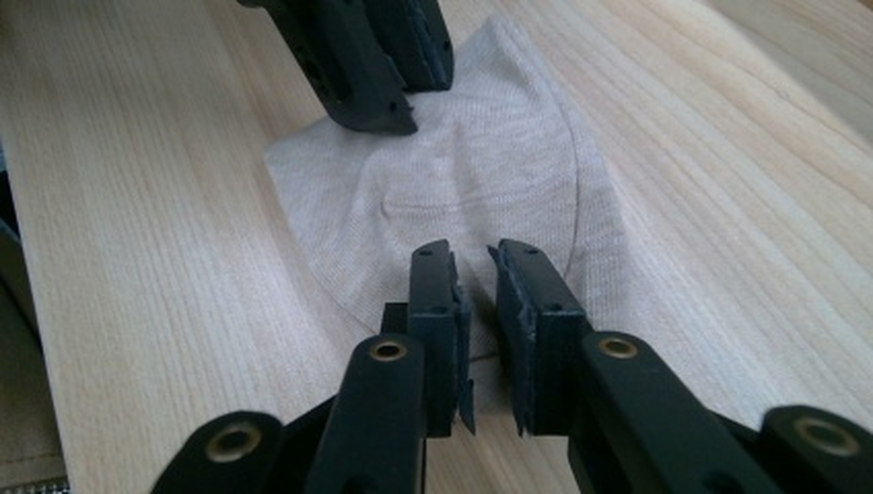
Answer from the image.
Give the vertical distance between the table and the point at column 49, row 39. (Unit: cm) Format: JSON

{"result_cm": 0.0}

